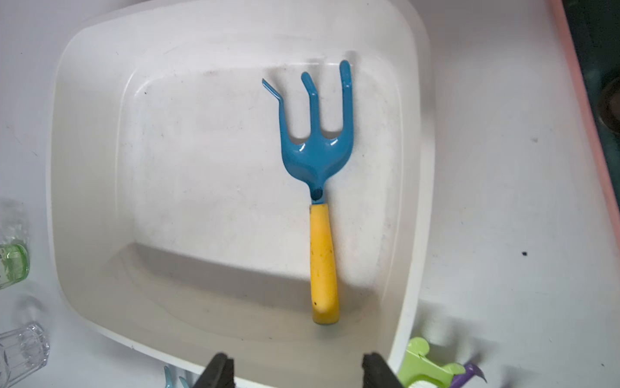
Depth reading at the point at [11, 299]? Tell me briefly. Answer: Around 44.2 centimetres.
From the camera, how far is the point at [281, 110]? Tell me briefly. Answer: It's about 28.4 centimetres away.
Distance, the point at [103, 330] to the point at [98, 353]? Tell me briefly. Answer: My estimate is 17.4 centimetres.
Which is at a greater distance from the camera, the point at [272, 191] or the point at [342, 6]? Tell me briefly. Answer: The point at [272, 191] is more distant.
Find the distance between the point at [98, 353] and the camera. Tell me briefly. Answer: Maybe 38.5 centimetres.
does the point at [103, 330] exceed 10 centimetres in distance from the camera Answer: yes
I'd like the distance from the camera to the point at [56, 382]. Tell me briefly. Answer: Roughly 41.5 centimetres.
